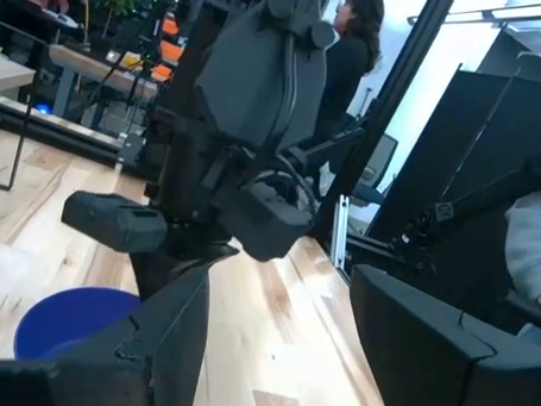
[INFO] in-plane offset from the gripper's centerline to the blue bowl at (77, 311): Left by 14.4 cm / down by 11.4 cm.
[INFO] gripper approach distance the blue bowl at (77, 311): 15.9 cm.
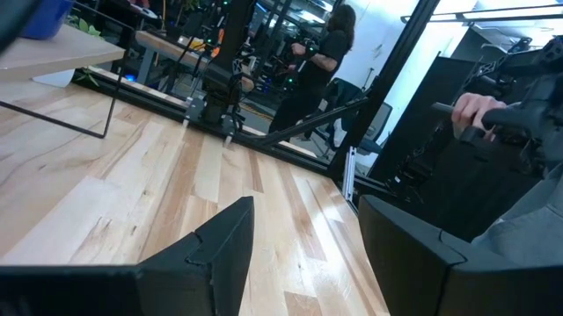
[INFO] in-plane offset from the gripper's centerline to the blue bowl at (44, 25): Left by 24.7 cm / up by 8.6 cm.
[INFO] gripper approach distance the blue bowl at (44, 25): 21.0 cm.
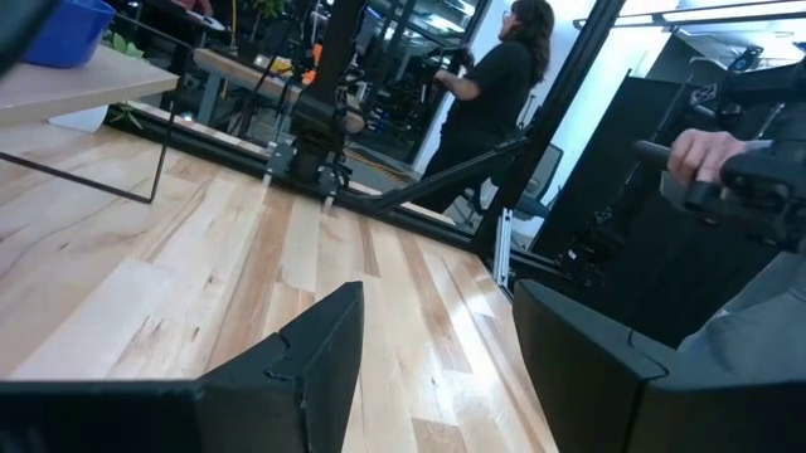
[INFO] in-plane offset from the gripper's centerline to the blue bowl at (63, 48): Left by 24.9 cm / up by 7.9 cm.
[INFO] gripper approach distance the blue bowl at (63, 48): 21.0 cm.
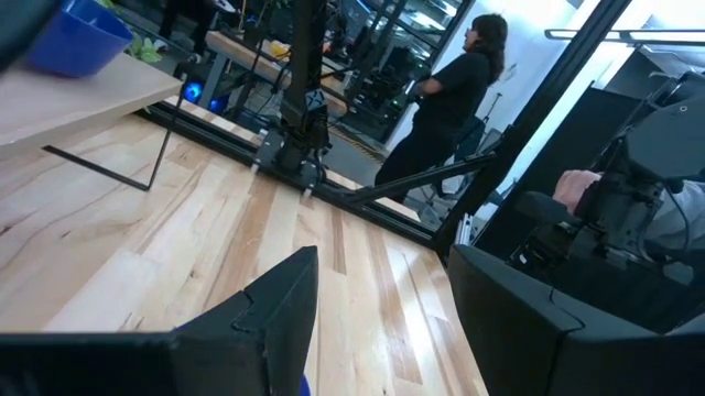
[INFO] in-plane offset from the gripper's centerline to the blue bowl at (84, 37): Left by 20.5 cm / up by 8.0 cm.
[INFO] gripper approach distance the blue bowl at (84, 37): 18.1 cm.
